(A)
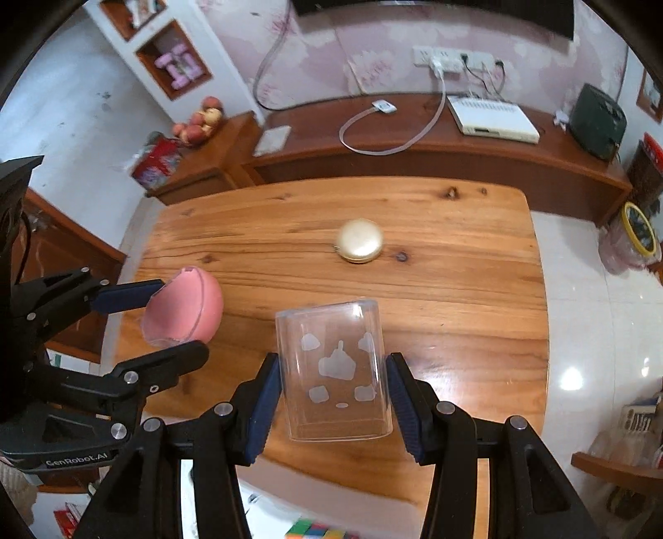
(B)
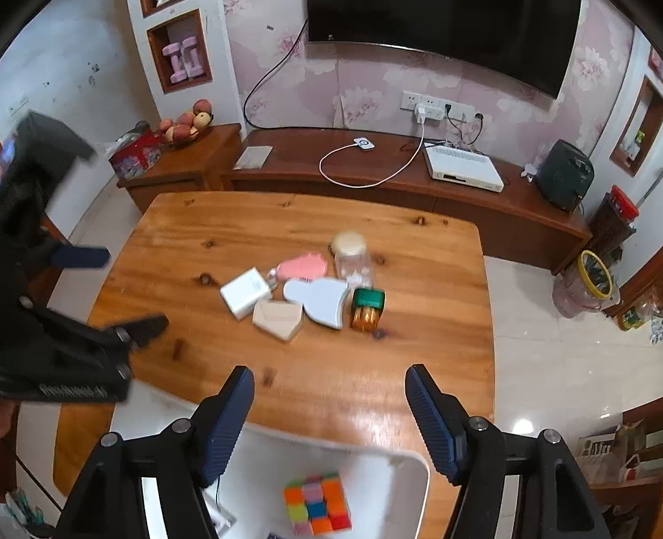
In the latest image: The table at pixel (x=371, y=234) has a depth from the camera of 40.8 centimeters.
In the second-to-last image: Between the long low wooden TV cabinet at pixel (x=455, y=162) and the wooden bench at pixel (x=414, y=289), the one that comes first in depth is the wooden bench.
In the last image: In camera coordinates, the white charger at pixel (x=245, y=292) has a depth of 32.2 centimeters.
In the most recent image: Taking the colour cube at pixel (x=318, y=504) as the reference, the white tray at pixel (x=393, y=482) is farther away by 4.5 centimeters.
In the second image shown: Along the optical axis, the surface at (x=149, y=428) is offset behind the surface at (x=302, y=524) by 6.8 centimeters.
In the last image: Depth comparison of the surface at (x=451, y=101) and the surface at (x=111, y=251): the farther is the surface at (x=111, y=251).
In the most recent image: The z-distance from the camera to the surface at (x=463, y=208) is 95.7 centimeters.
